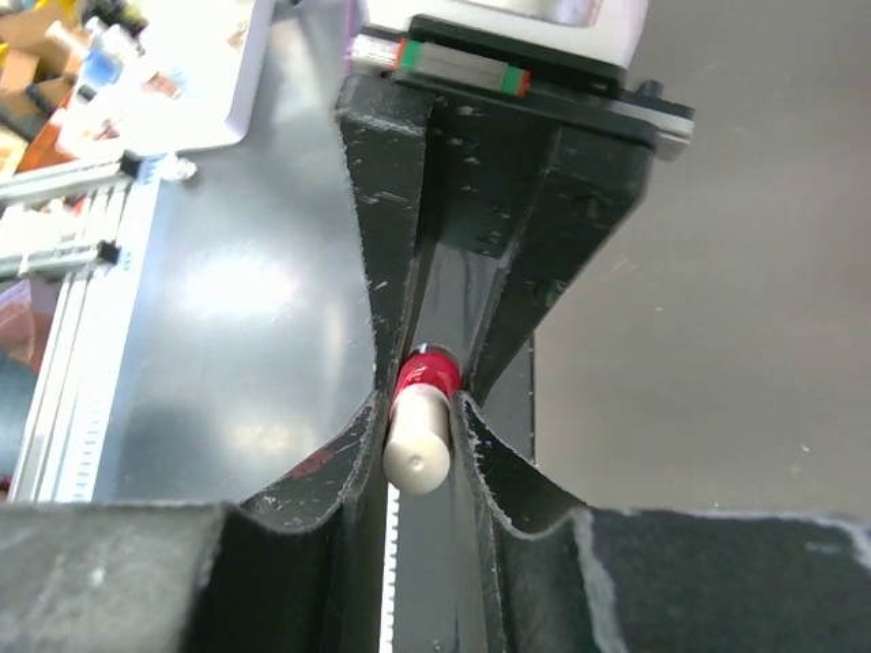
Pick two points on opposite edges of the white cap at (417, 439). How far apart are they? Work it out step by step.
Actual size ≈ 1.3 cm
Edges: (388, 439), (448, 439)
Size in the image = 448 - 388 = 60 px
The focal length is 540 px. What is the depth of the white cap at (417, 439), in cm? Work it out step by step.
Depth = focal length × actual size / size in the image = 540 × 1.3 / 60 = 11.7 cm
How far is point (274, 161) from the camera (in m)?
0.615
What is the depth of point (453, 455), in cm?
11.5
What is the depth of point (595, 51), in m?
0.110
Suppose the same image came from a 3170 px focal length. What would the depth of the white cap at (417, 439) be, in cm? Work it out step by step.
Depth = focal length × actual size / size in the image = 3170 × 1.3 / 60 = 68.7 cm
